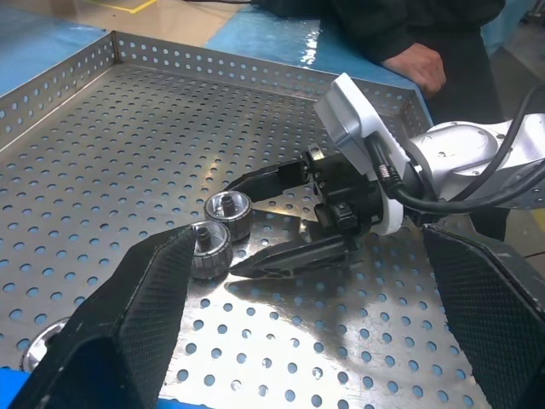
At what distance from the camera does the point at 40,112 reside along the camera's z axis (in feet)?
1.09

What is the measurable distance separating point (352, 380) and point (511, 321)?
5.47 inches

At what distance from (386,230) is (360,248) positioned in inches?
1.89

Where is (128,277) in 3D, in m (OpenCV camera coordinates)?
(-0.030, 0.014, 0.070)

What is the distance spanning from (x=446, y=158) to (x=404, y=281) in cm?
8.8

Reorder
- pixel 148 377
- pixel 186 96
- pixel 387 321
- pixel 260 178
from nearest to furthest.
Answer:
pixel 148 377, pixel 387 321, pixel 260 178, pixel 186 96

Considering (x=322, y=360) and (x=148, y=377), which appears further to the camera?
(x=322, y=360)

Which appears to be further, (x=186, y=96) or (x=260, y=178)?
(x=186, y=96)

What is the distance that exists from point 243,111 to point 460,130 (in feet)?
0.78

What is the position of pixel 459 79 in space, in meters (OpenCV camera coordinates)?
(0.357, -0.247, 0.632)

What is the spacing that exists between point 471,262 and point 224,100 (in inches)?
14.59

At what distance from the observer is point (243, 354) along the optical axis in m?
0.19

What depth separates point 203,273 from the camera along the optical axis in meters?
0.22

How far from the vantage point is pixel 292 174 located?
10.08 inches

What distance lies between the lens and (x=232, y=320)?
0.663 ft

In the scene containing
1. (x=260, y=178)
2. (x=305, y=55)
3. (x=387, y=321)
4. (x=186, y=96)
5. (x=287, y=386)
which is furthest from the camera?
(x=305, y=55)

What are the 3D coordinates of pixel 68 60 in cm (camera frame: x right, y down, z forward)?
(-23.0, -16.7, 37.2)

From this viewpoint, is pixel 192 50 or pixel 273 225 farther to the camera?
pixel 192 50

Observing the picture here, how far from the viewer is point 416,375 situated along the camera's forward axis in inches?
7.45

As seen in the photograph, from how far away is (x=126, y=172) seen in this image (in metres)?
0.29

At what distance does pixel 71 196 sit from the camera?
0.858 feet

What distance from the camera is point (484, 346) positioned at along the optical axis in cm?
7.3

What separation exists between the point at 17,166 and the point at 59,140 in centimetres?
4.7
